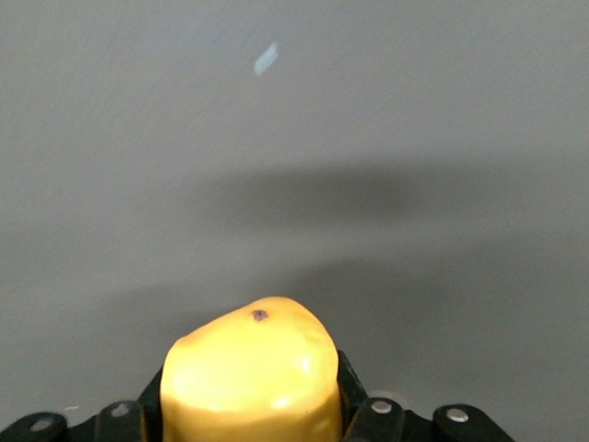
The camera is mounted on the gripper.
The spot at pixel column 0, row 41 is farther from the camera than the potato seen at column 251, row 381 by 52 mm.
From the lens, the spot at pixel column 506, row 31 is about 190 mm away.
The spot at pixel column 11, row 31 appears at a camera distance of 175 mm.
As far as I can tell, the spot at pixel column 219, row 303 is 215 mm from the camera.
The image puts the spot at pixel column 354, row 430 at a depth of 102 mm.
The distance from the camera to the spot at pixel column 397, row 4 is 183 mm.
The camera sees the spot at pixel column 170, row 51 at a depth of 182 mm.
